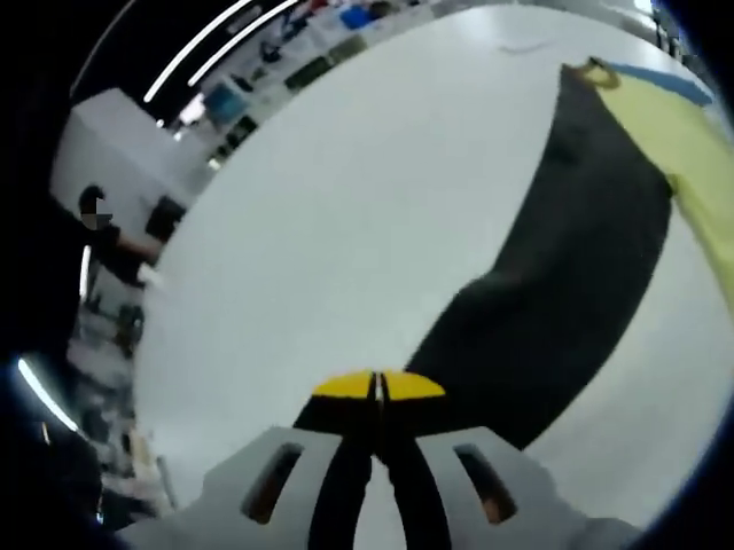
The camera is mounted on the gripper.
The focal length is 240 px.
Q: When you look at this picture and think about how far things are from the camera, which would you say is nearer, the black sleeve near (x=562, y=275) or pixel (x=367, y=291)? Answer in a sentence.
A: Between the black sleeve near (x=562, y=275) and pixel (x=367, y=291), the one closer to the camera is the black sleeve near (x=562, y=275).
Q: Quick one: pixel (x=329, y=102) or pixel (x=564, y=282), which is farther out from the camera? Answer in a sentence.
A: Out of pixel (x=564, y=282) and pixel (x=329, y=102), the one further from the camera is pixel (x=329, y=102).
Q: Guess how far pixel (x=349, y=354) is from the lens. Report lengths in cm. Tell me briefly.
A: Looking through the camera, pixel (x=349, y=354) is about 17.0 cm away.
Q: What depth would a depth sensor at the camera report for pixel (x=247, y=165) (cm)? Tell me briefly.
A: Looking through the camera, pixel (x=247, y=165) is about 50.6 cm away.
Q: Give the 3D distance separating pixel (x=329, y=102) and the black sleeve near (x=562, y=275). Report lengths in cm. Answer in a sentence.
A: The vector from pixel (x=329, y=102) to the black sleeve near (x=562, y=275) has a length of 52.3 cm.
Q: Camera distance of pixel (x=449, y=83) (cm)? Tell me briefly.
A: The camera depth at pixel (x=449, y=83) is 26.9 cm.
